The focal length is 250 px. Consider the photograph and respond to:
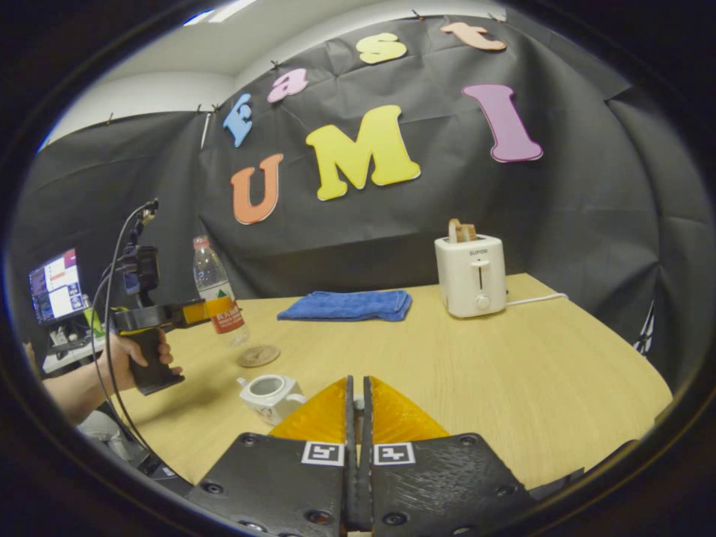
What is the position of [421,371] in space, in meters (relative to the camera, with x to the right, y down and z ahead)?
(0.088, 0.164, 0.297)

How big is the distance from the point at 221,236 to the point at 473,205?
1062 millimetres

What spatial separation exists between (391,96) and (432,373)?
84.9 centimetres

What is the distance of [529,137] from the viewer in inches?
15.59

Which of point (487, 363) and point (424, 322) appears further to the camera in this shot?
point (424, 322)

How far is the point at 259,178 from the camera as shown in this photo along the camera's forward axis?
0.904 m

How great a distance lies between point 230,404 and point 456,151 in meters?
0.785

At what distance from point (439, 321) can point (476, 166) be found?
45.2 centimetres

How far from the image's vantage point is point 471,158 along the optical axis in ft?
1.671

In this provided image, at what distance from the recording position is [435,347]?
357 millimetres

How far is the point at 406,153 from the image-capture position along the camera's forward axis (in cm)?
60.5

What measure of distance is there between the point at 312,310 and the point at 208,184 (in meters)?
1.040

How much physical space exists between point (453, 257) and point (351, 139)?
0.570m

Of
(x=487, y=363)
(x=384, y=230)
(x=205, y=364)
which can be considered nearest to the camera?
(x=487, y=363)

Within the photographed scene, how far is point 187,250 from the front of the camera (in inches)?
39.65

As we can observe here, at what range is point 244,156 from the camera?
941 mm

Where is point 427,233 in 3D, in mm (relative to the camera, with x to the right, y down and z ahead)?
(195, -111, 641)

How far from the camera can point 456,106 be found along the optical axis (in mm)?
482

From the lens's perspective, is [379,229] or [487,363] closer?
[487,363]

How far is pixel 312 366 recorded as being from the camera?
1.196 feet

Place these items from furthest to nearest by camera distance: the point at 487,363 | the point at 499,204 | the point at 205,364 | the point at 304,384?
the point at 499,204
the point at 205,364
the point at 304,384
the point at 487,363

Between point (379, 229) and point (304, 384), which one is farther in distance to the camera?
point (379, 229)

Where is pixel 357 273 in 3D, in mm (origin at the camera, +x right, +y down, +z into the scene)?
(-1, 18, 772)
